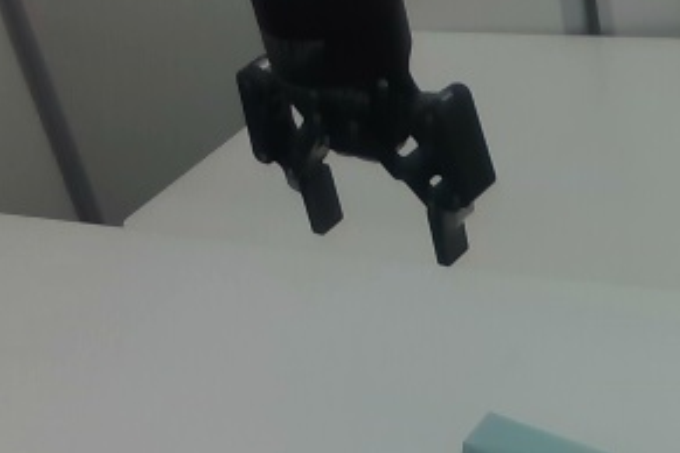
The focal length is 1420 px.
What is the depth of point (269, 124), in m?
0.786
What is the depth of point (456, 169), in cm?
72.0
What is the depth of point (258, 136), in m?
0.793
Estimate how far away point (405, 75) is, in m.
0.722
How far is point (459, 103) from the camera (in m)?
0.714
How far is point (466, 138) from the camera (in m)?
0.721
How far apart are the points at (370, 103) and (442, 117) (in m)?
0.047
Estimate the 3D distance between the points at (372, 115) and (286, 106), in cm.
8.4
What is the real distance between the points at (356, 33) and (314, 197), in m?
0.137
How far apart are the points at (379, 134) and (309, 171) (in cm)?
8.3
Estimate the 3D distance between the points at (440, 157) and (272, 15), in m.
0.107
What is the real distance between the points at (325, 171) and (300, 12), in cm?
14.0
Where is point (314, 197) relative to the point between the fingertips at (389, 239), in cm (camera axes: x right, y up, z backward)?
-4.3, 2.4, -0.3
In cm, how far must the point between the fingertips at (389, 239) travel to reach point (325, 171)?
5.4
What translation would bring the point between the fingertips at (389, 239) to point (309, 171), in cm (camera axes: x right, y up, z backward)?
-4.4, 3.8, 0.3
